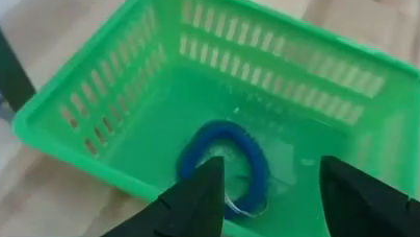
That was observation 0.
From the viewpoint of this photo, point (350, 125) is 19 centimeters away.
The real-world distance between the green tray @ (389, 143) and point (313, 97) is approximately 5 centimeters.
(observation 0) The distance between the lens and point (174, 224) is 6 centimeters.
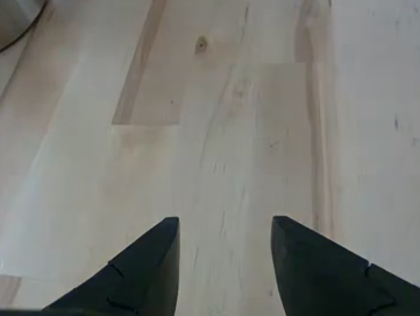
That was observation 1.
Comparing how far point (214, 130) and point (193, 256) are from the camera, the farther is point (214, 130).
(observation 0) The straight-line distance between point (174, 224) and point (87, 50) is 11 centimeters.
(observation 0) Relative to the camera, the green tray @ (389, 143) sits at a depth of 16 centimeters.
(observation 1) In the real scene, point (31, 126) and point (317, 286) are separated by 22 centimeters, point to point.
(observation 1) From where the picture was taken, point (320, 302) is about 8 centimeters away.
